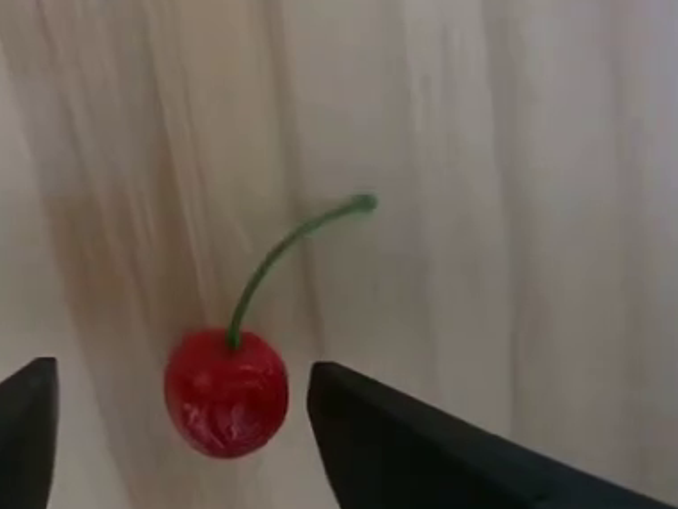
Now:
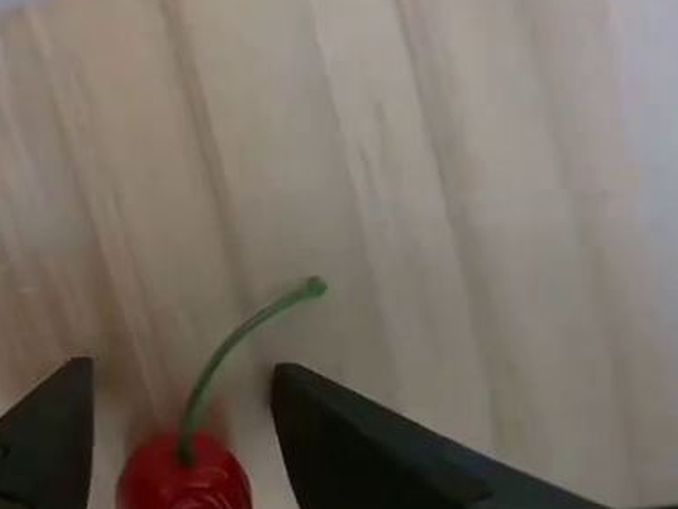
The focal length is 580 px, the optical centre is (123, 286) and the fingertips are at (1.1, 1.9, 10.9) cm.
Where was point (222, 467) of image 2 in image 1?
[264, 360]
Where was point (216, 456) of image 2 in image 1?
[261, 348]
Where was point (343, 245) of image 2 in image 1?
[396, 166]
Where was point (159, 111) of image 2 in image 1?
[238, 20]
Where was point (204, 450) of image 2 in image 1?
[250, 342]
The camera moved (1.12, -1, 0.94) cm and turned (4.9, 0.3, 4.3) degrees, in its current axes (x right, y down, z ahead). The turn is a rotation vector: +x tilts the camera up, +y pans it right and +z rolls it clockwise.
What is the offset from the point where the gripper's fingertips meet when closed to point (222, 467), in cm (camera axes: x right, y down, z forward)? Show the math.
In image 1: (264, 360)
Lens distortion: small
Corrected for the turn = (264, 360) rotated by (-4.9, -0.3, -4.3) degrees = (270, 400)
Disparity in y = 400 - 467 = -67 px
Pixels from centre = 400 - 286 = 114 px
Depth = (focal length * move down - pixels from centre * move ahead) / disparity = (580 * (-1) - 114 * 0.94) / (-67) = (-580 - 107.16) / (-67) = -687.16 / (-67) = 10.3 cm
Right of the camera = (x - centre x) * depth / focal length = (222 - 123) * 10.3 / 580 = 1.8 cm
Down from the camera = (y - centre y) * depth / focal length = (467 - 286) * 10.3 / 580 = 3.2 cm
Offset = (right, down, depth) - fingertips = (1.8, 3.2, 10.3) - (1.1, 1.9, 10.9) = (0.7, 1.3, -0.6) cm
Would closing now pinch that exact spot? maybe
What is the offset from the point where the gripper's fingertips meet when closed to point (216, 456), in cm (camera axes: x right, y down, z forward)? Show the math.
In image 1: (261, 348)
Lens distortion: small
Corrected for the turn = (261, 348) rotated by (-4.9, -0.3, -4.3) degrees = (266, 388)
Disparity in y = 388 - 456 = -68 px
Pixels from centre = 388 - 286 = 102 px
Depth = (focal length * move down - pixels from centre * move ahead) / disparity = (580 * (-1) - 102 * 0.94) / (-68) = (-580 - 95.88) / (-68) = -675.88 / (-68) = 9.9 cm
Right of the camera = (x - centre x) * depth / focal length = (216 - 123) * 9.9 / 580 = 1.6 cm
Down from the camera = (y - centre y) * depth / focal length = (456 - 286) * 9.9 / 580 = 2.9 cm
Offset = (right, down, depth) - fingertips = (1.6, 2.9, 9.9) - (1.1, 1.9, 10.9) = (0.5, 1.0, -1.0) cm
Would closing now pinch that exact spot? yes
